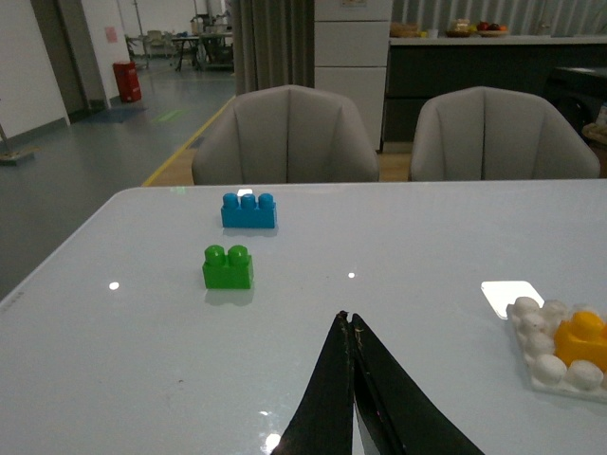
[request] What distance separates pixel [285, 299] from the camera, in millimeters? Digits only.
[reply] 513
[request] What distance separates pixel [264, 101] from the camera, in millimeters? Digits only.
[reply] 992
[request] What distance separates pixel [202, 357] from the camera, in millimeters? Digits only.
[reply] 428
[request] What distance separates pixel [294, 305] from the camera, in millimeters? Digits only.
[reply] 502
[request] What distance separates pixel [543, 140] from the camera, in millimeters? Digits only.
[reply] 1003
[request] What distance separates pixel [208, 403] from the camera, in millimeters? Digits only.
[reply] 377
